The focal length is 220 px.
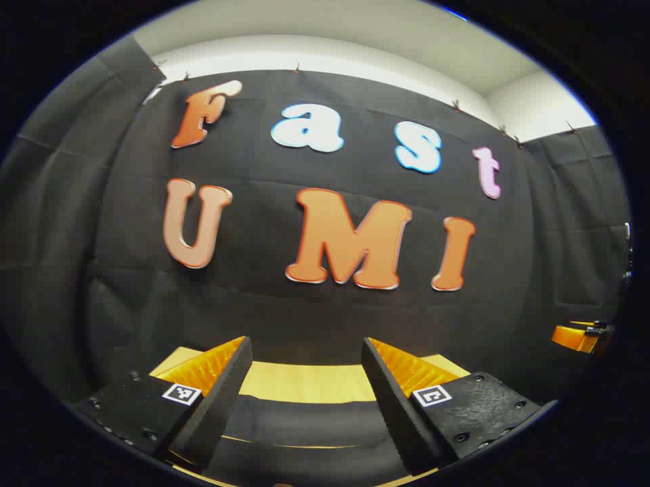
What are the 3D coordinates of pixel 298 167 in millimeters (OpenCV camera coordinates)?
(-89, -309, 725)

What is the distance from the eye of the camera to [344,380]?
0.69 meters

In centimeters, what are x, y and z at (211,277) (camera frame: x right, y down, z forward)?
(-42.7, 14.7, 73.0)

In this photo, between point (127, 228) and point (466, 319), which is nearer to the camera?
point (127, 228)

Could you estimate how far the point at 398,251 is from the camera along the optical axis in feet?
2.59

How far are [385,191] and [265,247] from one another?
0.50 m

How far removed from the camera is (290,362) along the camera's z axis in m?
0.79

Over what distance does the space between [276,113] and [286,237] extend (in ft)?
1.86

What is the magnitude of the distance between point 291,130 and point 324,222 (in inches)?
16.58

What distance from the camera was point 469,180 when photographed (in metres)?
0.82

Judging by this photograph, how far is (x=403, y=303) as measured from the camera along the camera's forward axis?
81.7 centimetres

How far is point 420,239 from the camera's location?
0.80 metres

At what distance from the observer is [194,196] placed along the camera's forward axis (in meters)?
0.69

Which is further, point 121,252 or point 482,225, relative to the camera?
point 482,225

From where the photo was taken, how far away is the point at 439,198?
80.2 cm

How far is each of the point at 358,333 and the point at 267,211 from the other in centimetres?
65.1

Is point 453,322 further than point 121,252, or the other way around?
point 453,322

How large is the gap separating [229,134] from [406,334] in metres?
1.20

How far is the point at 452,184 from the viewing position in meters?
0.81

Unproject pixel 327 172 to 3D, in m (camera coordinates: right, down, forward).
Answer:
(0.012, -0.287, 0.737)

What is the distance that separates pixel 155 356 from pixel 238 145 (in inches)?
44.37
